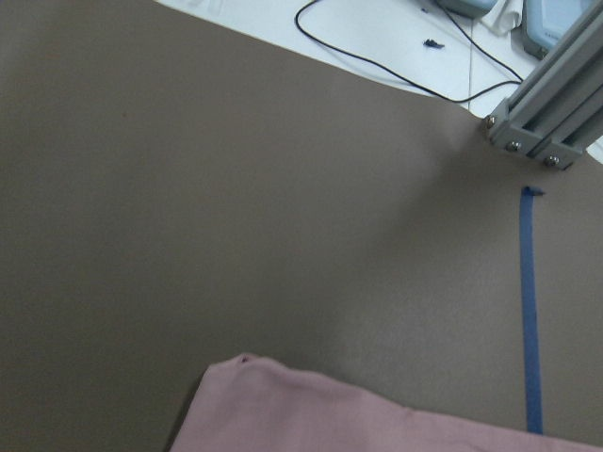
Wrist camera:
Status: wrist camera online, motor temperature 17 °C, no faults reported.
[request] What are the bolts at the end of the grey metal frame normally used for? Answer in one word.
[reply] Fastening
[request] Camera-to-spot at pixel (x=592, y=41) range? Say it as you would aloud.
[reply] Eleven inches
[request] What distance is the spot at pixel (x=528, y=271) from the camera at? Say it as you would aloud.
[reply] Eleven inches
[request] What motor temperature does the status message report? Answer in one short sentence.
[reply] The motor temperature is 17 °C.
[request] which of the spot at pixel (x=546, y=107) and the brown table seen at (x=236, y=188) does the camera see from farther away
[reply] The spot at pixel (x=546, y=107)
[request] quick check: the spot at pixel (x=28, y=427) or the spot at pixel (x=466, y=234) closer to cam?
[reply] The spot at pixel (x=28, y=427)
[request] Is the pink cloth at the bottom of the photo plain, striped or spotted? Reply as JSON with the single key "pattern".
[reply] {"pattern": "plain"}
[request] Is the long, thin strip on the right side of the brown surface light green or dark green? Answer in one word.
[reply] Blue
